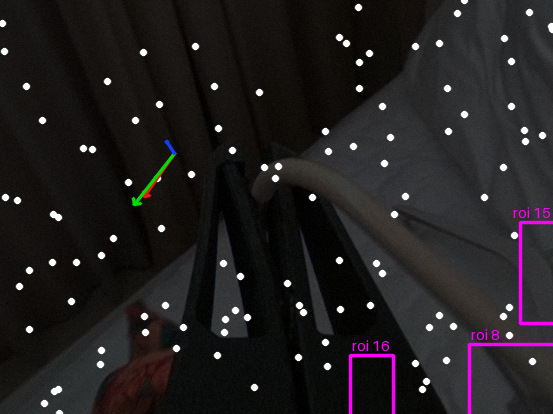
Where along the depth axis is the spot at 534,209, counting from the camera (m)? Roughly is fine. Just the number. 0.9
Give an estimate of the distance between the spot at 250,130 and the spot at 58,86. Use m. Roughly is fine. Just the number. 0.6
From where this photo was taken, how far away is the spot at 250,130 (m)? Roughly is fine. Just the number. 1.8
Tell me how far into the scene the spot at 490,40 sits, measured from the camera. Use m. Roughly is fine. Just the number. 1.0
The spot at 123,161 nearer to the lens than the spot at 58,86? nope
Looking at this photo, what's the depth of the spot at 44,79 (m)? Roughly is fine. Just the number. 1.4
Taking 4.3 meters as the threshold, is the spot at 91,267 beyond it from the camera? nope
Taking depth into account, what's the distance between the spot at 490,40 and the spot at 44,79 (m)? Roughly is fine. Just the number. 1.1
